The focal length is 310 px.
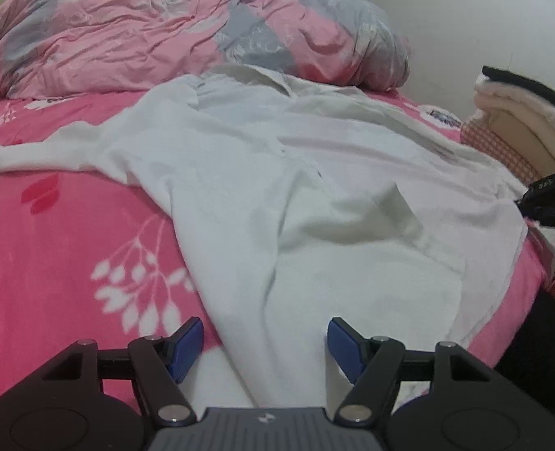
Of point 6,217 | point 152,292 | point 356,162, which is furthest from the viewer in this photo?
point 356,162

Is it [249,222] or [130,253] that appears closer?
[130,253]

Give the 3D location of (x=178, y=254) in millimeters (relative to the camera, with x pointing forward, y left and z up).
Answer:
(200, 67, -19)

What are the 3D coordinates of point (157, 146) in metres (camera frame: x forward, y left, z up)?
(0.315, 0.132, 0.090)

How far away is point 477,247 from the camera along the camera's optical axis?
0.251 m

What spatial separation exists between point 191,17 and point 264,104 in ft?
1.473

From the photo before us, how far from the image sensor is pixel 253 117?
1.423ft

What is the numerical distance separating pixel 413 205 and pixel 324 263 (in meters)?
0.140

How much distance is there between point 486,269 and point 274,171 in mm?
225

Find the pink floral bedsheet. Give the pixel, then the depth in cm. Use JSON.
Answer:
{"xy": [36, 267], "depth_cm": 16.7}

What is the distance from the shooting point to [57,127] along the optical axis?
37.0 cm

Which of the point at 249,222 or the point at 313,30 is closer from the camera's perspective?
the point at 249,222

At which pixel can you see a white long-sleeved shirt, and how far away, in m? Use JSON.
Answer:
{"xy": [304, 201], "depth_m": 0.261}

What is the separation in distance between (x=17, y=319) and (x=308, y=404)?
0.181 metres

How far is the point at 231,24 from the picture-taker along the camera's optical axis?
0.612 m

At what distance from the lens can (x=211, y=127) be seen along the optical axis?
0.371m

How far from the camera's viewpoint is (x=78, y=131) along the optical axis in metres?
0.316

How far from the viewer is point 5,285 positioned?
5.83 inches

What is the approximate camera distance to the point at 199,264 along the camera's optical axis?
18.0 cm
